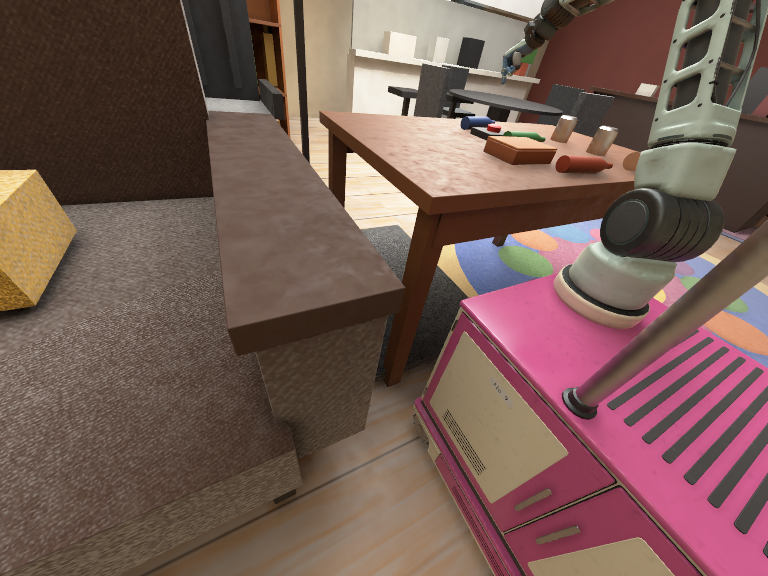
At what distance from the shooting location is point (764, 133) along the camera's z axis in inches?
105.00

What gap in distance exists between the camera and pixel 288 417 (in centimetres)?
46.5

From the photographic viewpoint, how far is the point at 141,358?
517 mm

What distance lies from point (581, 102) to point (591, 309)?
2.759 m

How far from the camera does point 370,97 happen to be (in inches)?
153.69

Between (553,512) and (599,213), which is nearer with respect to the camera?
(553,512)

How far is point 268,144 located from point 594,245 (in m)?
0.857

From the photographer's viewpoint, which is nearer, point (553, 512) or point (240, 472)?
point (240, 472)

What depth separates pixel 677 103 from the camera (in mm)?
497

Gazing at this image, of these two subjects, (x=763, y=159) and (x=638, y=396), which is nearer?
(x=638, y=396)

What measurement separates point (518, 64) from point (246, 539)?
162.4 cm

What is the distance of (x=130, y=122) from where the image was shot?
2.640 ft

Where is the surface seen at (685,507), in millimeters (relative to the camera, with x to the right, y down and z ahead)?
(388, 283, 356)

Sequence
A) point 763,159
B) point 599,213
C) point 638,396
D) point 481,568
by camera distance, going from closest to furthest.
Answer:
point 638,396 < point 481,568 < point 599,213 < point 763,159

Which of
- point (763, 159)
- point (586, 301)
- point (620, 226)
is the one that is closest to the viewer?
point (620, 226)

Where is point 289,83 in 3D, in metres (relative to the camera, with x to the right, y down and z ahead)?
(-1.421, -3.076, 4.163)

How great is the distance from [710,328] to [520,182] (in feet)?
6.294

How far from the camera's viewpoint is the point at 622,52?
460.6cm

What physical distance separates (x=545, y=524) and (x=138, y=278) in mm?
1020

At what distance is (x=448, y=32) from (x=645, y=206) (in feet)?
16.056

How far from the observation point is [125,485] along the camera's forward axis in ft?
1.239

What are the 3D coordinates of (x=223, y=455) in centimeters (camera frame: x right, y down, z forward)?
(-24.3, 25.3, 41.9)

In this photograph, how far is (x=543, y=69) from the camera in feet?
18.838
